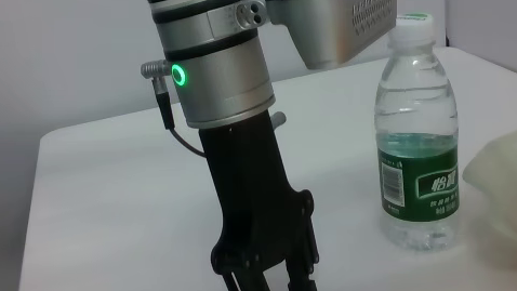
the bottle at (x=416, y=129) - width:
6 centimetres
